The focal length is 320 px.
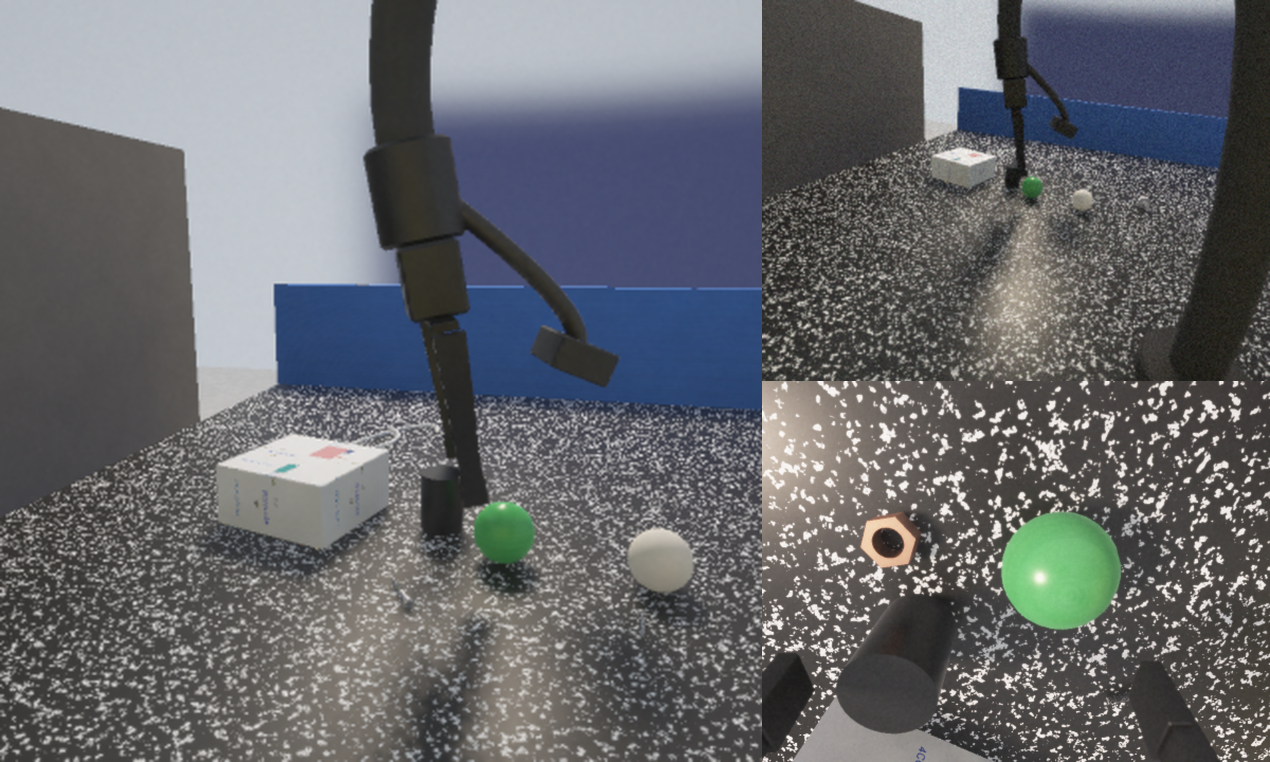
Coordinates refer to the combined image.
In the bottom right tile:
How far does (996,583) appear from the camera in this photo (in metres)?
0.14

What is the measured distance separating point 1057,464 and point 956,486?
41 millimetres

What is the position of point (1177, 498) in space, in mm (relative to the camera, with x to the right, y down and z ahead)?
(66, -29, 132)

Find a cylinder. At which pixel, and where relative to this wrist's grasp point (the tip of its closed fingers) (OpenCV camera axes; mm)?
(900,666), offset (-24, -1, 5)

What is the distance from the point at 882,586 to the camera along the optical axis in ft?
0.47

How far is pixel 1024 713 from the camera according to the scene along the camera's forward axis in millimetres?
172

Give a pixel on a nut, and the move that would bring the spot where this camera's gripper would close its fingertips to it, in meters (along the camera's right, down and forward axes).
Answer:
(878, 546), offset (-0.042, -0.042, 0.031)

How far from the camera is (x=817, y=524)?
0.13 m

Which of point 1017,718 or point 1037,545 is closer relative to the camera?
point 1037,545

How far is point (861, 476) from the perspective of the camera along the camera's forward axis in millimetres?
125

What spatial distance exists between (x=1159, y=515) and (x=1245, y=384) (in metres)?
0.05

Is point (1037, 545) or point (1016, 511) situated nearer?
point (1037, 545)

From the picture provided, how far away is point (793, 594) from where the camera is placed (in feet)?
0.47

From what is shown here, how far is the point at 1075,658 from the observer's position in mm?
160

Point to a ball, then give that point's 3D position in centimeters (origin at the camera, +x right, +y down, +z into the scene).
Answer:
(1061,571), at (1.4, 0.0, 9.8)

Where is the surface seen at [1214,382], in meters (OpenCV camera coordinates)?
(0.071, -0.068, 0.117)

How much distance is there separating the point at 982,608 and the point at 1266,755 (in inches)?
7.36

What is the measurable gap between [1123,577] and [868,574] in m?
0.11

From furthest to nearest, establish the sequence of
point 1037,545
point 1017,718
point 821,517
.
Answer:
point 1017,718, point 821,517, point 1037,545

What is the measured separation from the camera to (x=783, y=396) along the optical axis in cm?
11.3
